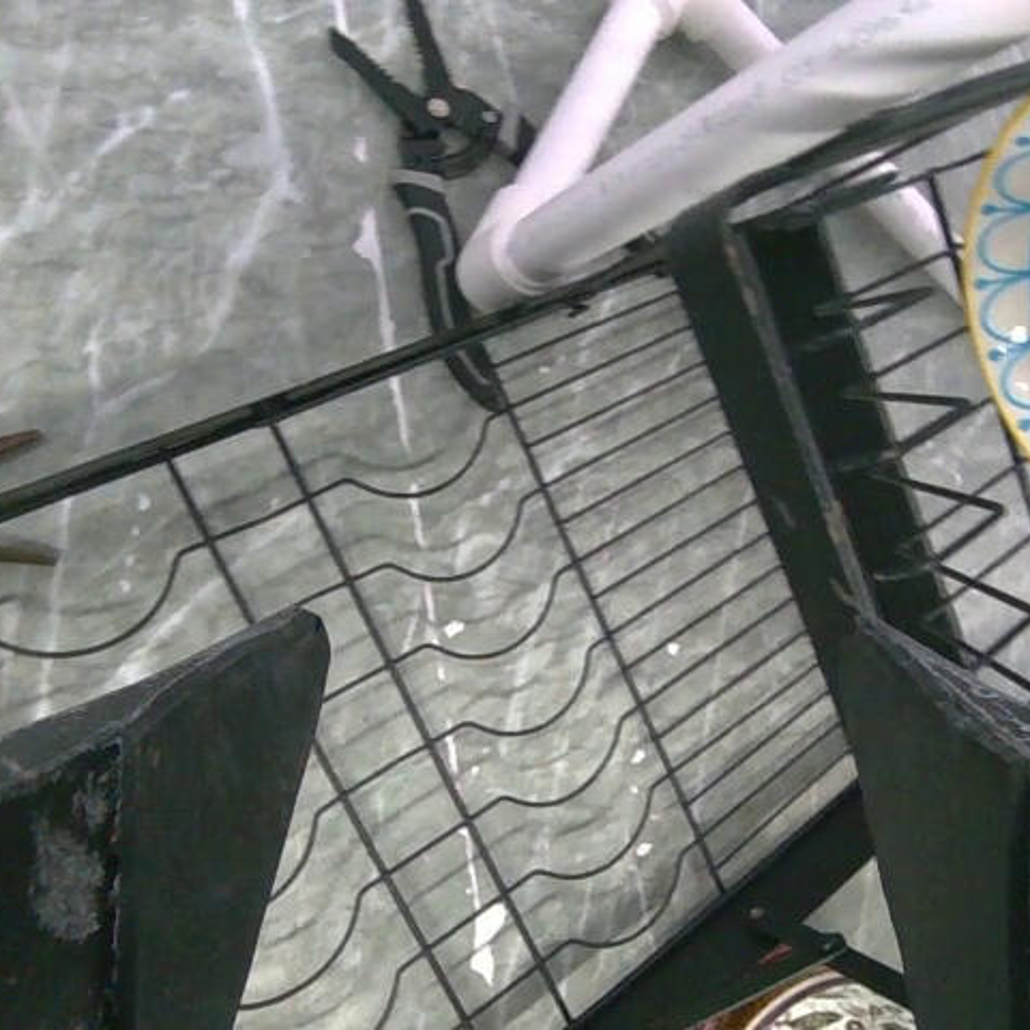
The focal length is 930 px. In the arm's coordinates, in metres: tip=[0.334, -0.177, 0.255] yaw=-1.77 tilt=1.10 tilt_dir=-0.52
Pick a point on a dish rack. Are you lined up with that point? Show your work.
Dish rack: at (578, 825)
Where the gripper would land, going straight down: (270, 626)
Offset right in the picture ≈ 0.138 m
Offset up in the picture ≈ -0.086 m
Picture right, in the arm's axes = (cos(yaw), sin(yaw)) = (cos(-1.77), sin(-1.77)) = (-0.198, -0.980)
Picture up, in the arm's axes = (-sin(yaw), cos(yaw)) = (0.980, -0.198)
Move = offset right * picture right + offset up * picture up = 0.138 * (-0.198, -0.980) + (-0.086) * (0.980, -0.198) = (-0.112, -0.118) m
New position = tip + move = (0.334, -0.177) + (-0.112, -0.118) = (0.222, -0.295) m
Length of the move = sqrt((-0.112)^2 + (-0.118)^2) = 0.163 m
Lined up (within 0.02 m)? 0.163 >= 0.02, so no
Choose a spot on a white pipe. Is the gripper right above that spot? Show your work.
White pipe: at (883, 52)
Where the gripper would land, going straight down: (270, 626)
Offset right in the picture ≈ 0.068 m
Offset up in the picture ≈ 0.123 m
Picture right, in the arm's axes = (cos(yaw), sin(yaw)) = (cos(-1.77), sin(-1.77)) = (-0.198, -0.980)
Picture up, in the arm's axes = (-sin(yaw), cos(yaw)) = (0.980, -0.198)
Move = offset right * picture right + offset up * picture up = 0.068 * (-0.198, -0.980) + 0.123 * (0.980, -0.198) = (0.107, -0.091) m
New position = tip + move = (0.334, -0.177) + (0.107, -0.091) = (0.441, -0.268) m
Length of the move = sqrt(0.107^2 + (-0.091)^2) = 0.140 m
Lined up (within 0.02 m)? 0.140 >= 0.02, so no
